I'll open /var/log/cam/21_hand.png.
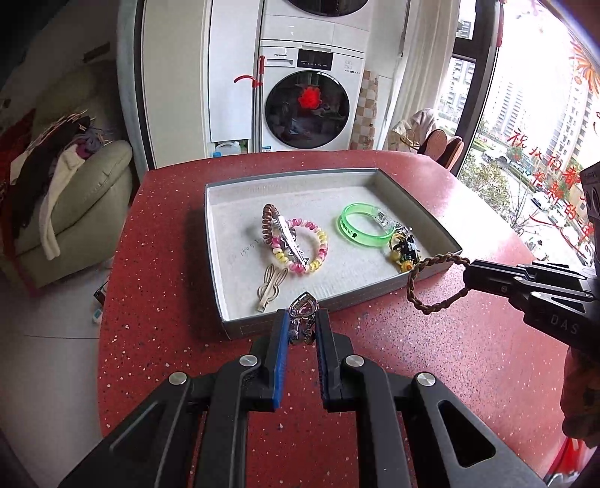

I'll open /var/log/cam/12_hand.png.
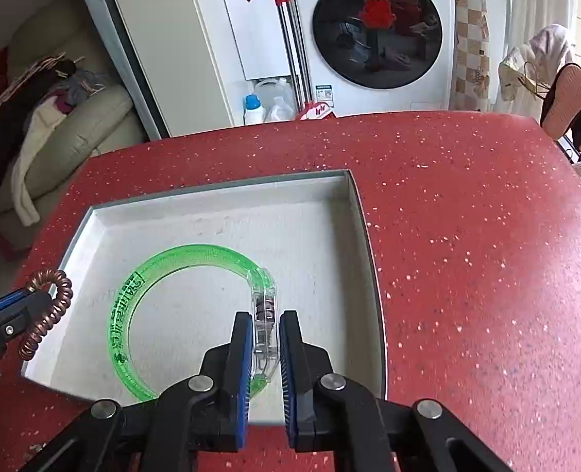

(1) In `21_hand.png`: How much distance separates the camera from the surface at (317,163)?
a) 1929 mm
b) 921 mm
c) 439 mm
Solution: c
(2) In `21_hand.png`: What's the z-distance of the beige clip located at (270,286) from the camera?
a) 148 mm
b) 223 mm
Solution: b
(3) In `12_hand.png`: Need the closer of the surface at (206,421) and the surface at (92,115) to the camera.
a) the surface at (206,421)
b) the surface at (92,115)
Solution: a
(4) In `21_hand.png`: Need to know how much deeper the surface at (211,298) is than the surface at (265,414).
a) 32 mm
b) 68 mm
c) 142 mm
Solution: b
